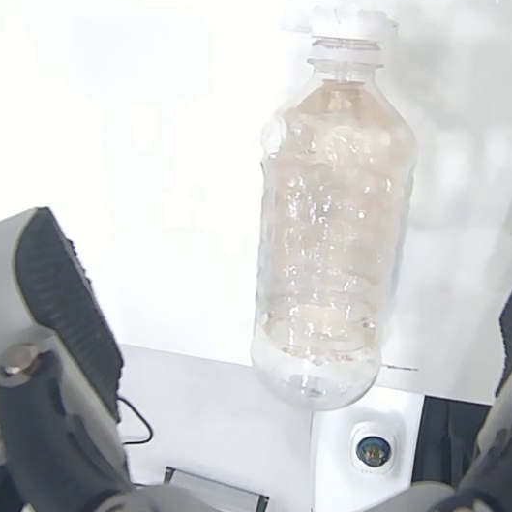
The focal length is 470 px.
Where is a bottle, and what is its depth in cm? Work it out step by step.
Pixel: (331, 229)
Edge pixels: (325, 411), (345, 38)
Span in pixels = √((345 - 325)² + (411 - 38)²) = 374 px
Actual span ≈ 16.8 cm
Depth = focal length · actual span / span in pixels = 470 · 16.8 / 374 = 21.1 cm
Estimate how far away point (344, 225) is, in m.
0.193
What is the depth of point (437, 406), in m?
0.691
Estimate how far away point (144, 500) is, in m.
0.061
